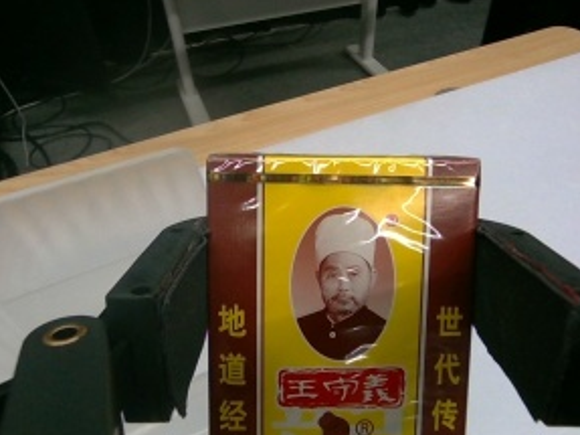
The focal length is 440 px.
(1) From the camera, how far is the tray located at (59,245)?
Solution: 250 mm.
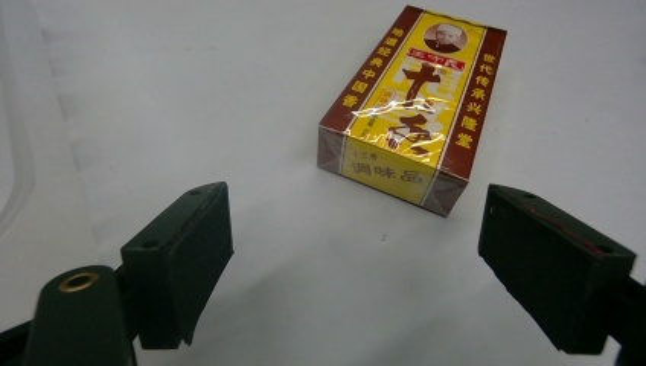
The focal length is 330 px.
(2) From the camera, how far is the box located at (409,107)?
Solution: 136 mm.
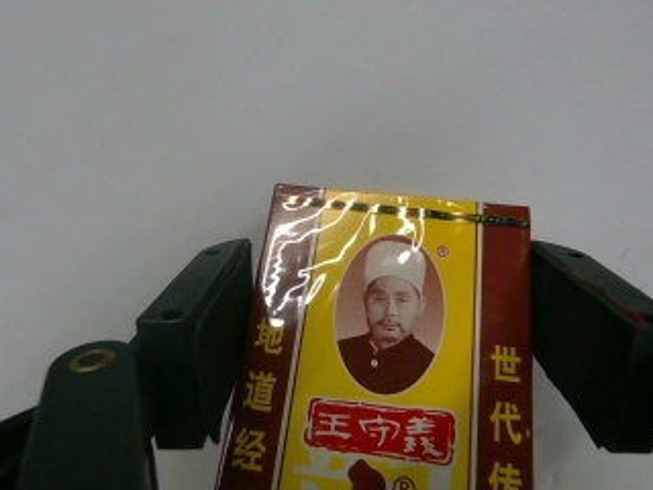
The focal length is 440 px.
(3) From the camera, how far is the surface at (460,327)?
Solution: 91 mm.
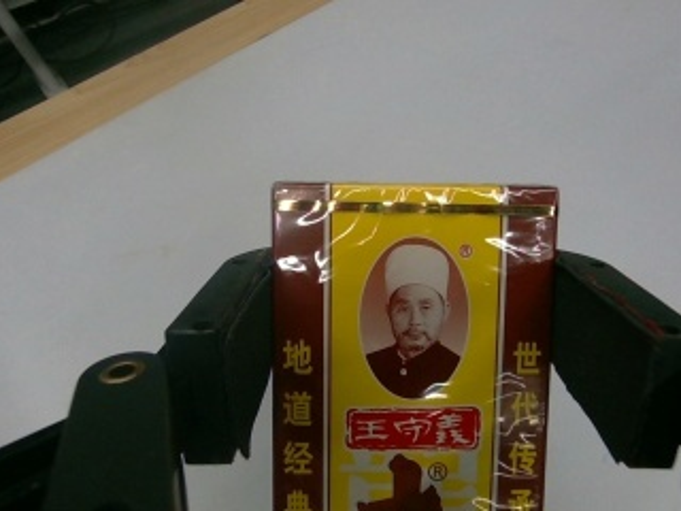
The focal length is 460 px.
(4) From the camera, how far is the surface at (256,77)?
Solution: 329 mm.
